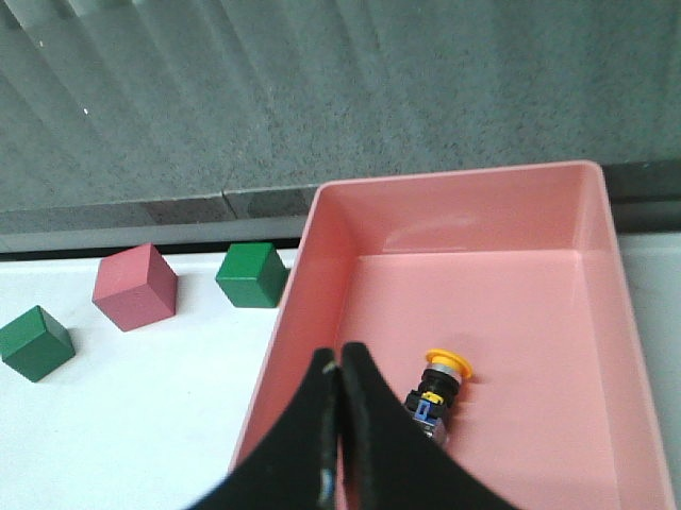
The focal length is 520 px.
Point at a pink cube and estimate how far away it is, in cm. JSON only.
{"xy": [135, 286], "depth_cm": 52.5}
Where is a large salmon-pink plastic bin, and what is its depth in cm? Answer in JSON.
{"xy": [493, 266], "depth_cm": 49.4}
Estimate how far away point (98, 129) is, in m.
0.70
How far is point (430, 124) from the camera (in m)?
0.52
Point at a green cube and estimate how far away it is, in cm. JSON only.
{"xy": [36, 345], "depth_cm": 53.6}
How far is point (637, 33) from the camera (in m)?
0.54
